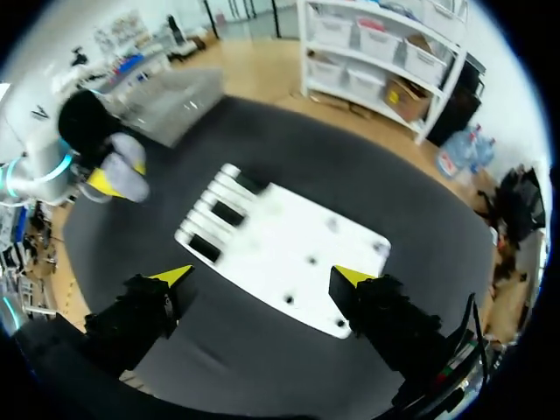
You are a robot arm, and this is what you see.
closer one (pixel (235, 110), pixel (137, 263)): Pixel (137, 263).
pixel (221, 56) depth from viewpoint: 216.1 cm.
pixel (375, 159) distance from pixel (308, 268): 23.0 cm.
3D dist pixel (353, 86) to pixel (235, 110): 127.9 cm.
farther target (pixel (353, 86), pixel (308, 268)): Pixel (353, 86).
farther one between pixel (375, 159) and pixel (254, 61): Pixel (254, 61).
